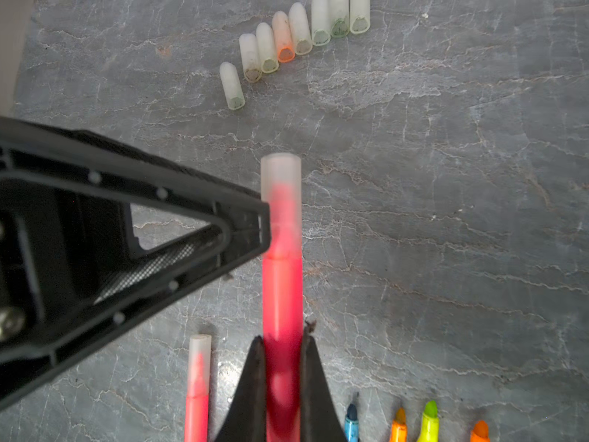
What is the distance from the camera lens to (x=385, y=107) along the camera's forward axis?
18.7 cm

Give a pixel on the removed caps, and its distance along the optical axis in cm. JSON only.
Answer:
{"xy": [286, 38], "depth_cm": 20.1}

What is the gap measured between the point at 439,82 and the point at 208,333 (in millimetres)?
243

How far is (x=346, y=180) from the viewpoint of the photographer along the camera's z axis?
185 millimetres

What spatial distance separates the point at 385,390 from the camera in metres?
0.159

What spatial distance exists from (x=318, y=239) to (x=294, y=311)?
0.098 meters

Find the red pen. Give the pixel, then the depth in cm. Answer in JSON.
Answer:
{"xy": [282, 291], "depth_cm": 8.7}

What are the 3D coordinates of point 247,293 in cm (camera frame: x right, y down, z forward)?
(-3.6, 5.1, 18.8)

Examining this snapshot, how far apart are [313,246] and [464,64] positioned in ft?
0.526

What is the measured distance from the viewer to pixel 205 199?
0.240 ft

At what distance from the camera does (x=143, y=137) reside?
0.237 meters

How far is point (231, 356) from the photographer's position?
0.184 metres

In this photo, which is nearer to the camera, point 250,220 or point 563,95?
point 250,220

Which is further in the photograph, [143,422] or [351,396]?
[143,422]

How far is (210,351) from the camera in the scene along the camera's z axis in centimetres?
18.4

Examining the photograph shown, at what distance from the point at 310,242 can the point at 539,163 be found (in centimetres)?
14.7

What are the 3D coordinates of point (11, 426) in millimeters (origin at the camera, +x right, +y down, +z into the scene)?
(-256, 173, 218)

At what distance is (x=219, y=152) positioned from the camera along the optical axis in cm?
21.4

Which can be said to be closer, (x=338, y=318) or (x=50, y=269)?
(x=50, y=269)

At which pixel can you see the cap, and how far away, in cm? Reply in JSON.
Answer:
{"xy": [281, 192], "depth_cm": 9.0}
